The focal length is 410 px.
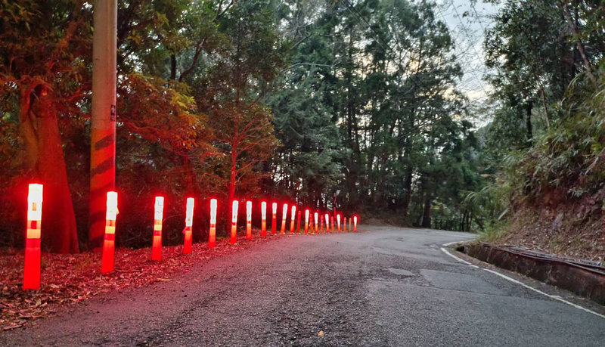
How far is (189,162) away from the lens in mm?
16203

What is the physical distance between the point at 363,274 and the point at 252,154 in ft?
40.9

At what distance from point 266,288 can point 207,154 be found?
8.86m

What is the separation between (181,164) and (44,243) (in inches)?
253

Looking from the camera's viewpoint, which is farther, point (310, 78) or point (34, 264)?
point (310, 78)

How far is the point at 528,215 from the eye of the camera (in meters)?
12.9

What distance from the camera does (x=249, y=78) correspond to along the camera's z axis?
16375 millimetres

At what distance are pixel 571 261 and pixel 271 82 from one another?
12246 mm

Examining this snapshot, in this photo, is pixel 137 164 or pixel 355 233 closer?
pixel 137 164

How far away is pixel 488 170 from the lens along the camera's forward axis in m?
38.6

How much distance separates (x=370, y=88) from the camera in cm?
3647

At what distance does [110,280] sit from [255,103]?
11.7 metres

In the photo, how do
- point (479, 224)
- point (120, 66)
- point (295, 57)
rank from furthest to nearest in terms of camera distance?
point (479, 224) > point (295, 57) > point (120, 66)

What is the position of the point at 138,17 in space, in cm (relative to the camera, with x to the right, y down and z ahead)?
(-433, -412, 1078)

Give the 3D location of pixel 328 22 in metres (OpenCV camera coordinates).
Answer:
(2.12, -12.29, 33.25)

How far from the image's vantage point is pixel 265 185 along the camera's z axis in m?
25.0

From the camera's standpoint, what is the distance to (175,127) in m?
10.2

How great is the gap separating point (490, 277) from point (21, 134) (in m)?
10.7

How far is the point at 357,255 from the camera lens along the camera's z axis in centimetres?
909

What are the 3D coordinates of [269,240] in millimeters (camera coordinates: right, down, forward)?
(-1000, 2023, 12445)

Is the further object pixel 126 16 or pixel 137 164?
pixel 137 164

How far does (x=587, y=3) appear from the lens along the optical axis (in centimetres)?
1188

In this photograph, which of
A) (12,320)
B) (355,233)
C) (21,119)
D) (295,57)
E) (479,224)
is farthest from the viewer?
(479,224)
